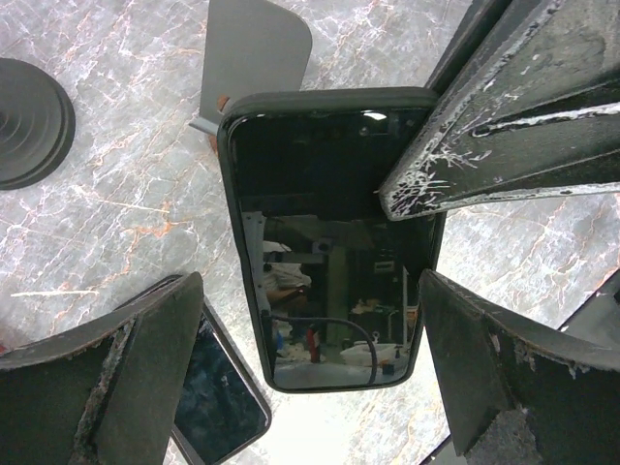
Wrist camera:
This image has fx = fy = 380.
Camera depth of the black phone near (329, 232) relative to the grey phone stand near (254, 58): closer.
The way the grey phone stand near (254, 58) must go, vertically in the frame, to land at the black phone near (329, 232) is down.
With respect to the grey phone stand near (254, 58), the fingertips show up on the right side of the frame.
